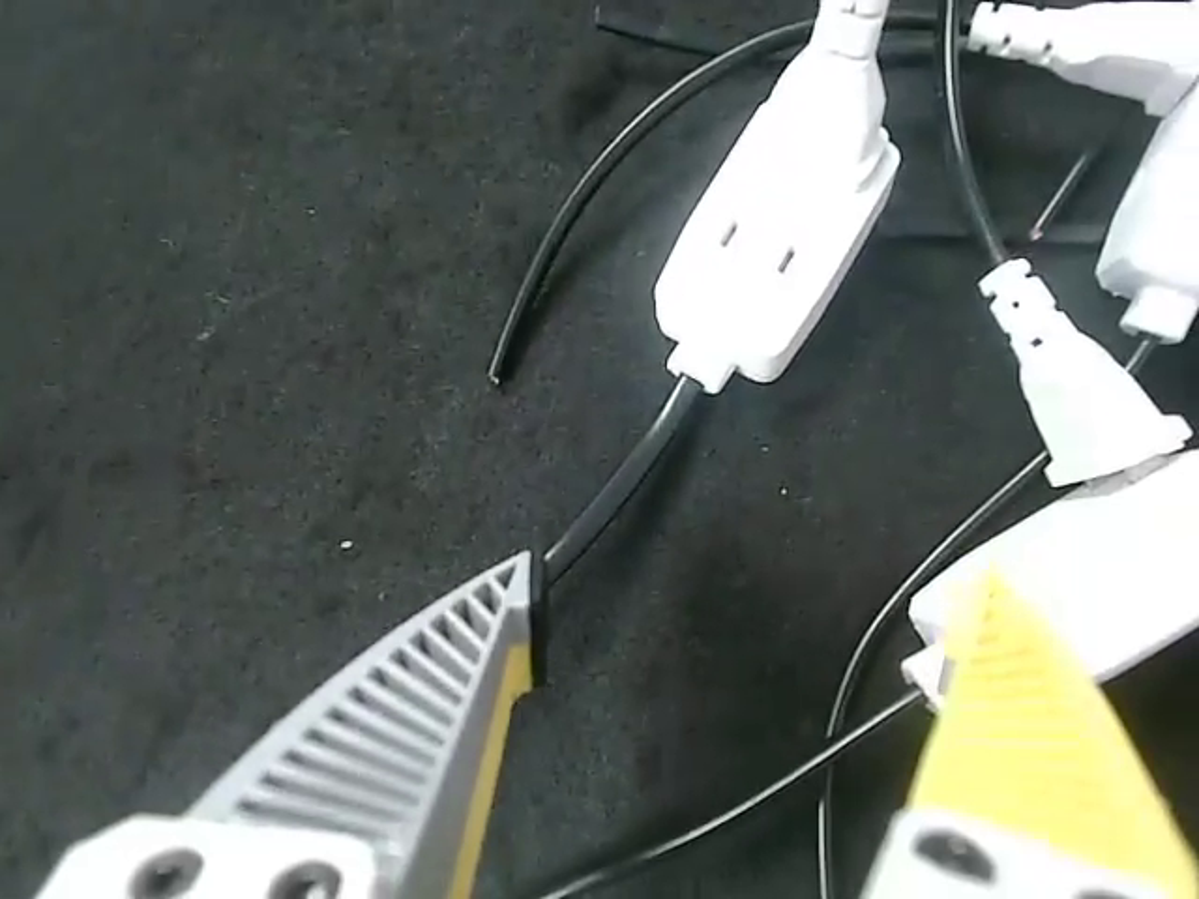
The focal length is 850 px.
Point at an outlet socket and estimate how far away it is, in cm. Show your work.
Position in the image: (778, 205)
Opposite edges: (697, 205), (838, 286)
Size in pixels = √((838 − 697)² + (286 − 205)²) = 163 px
Physical size ≈ 3.1 cm
Distance = focal length × physical size / size in pixels = 850 × 3.1 / 163 = 16.2 cm
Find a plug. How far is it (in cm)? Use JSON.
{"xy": [1080, 384], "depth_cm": 14.2}
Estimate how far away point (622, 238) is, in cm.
18.8
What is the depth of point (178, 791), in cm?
17.2
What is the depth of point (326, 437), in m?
0.187
